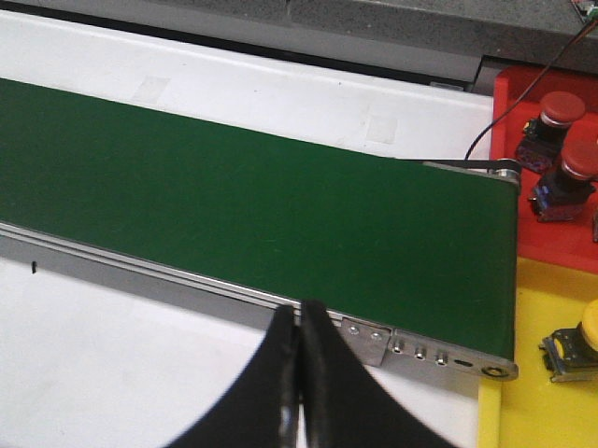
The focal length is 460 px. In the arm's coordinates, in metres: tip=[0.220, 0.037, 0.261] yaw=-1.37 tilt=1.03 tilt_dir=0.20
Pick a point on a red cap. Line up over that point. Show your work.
Red cap: pixel (562, 106)
Going straight down, the gripper lands: below the image
Gap right in the image ≈ 0.231 m
Gap up in the image ≈ 0.281 m
Image right, in the arm's axes = (cos(yaw), sin(yaw)) = (cos(-1.37), sin(-1.37)) = (0.199, -0.980)
Image up, in the arm's axes = (-sin(yaw), cos(yaw)) = (0.980, 0.199)
Move = gap right × image right + gap up × image up = 0.231 × (0.199, -0.980) + 0.281 × (0.980, 0.199) = (0.321, -0.170) m
Goal = tip + move = (0.220, 0.037) + (0.321, -0.170) = (0.541, -0.133) m
Distance to move = √(0.321² + (-0.170)²) = 0.363 m
Lined up before moving (within 0.02 m)? 0.363 ≥ 0.02, so no
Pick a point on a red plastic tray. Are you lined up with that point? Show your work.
Red plastic tray: pixel (557, 243)
Going straight down, the gripper lands: below the image
Gap right in the image ≈ 0.226 m
Gap up in the image ≈ 0.189 m
Image right, in the arm's axes = (cos(yaw), sin(yaw)) = (cos(-1.37), sin(-1.37)) = (0.199, -0.980)
Image up, in the arm's axes = (-sin(yaw), cos(yaw)) = (0.980, 0.199)
Move = gap right × image right + gap up × image up = 0.226 × (0.199, -0.980) + 0.189 × (0.980, 0.199) = (0.230, -0.184) m
Goal = tip + move = (0.220, 0.037) + (0.230, -0.184) = (0.450, -0.147) m
Distance to move = √(0.230² + (-0.184)²) = 0.295 m
Lined up (within 0.02 m)? 0.295 ≥ 0.02, so no
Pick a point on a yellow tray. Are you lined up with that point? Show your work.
Yellow tray: pixel (530, 411)
Going straight down, the gripper lands: below the image
Gap right in the image ≈ 0.160 m
Gap up in the image ≈ 0.048 m
Image right, in the arm's axes = (cos(yaw), sin(yaw)) = (cos(-1.37), sin(-1.37)) = (0.199, -0.980)
Image up, in the arm's axes = (-sin(yaw), cos(yaw)) = (0.980, 0.199)
Move = gap right × image right + gap up × image up = 0.160 × (0.199, -0.980) + 0.048 × (0.980, 0.199) = (0.079, -0.147) m
Goal = tip + move = (0.220, 0.037) + (0.079, -0.147) = (0.299, -0.110) m
Distance to move = √(0.079² + (-0.147)²) = 0.167 m
Lined up (within 0.02 m)? 0.167 ≥ 0.02, so no
